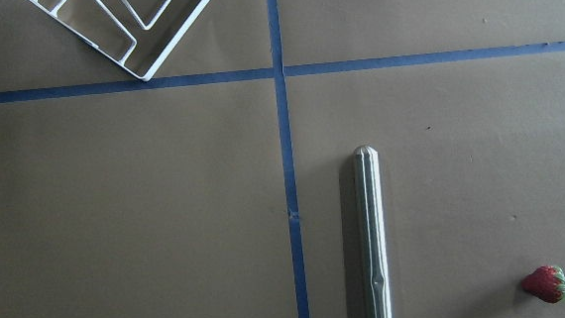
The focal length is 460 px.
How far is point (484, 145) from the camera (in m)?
0.437
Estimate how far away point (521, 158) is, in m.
0.437
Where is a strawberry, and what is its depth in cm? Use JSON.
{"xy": [546, 283], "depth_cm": 40.1}
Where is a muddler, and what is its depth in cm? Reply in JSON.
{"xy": [372, 251], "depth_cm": 40.4}
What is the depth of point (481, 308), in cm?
41.9
